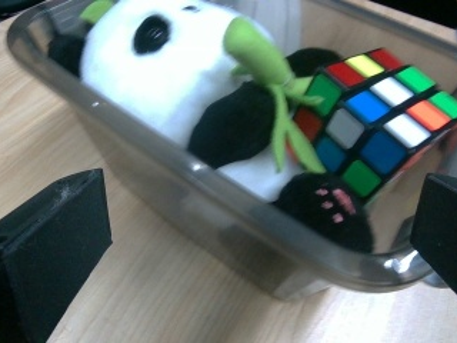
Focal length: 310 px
> Imagine looking back at the camera from the far side of the scene. Would the toy panda be on your left or right compared to the colourful puzzle cube at (383,115)?
A: left B: right
B
> To set a block down between the toy panda and the colourful puzzle cube at (383,115) in the image, which side of the toy panda should it go on, right or left?
A: left B: right
B
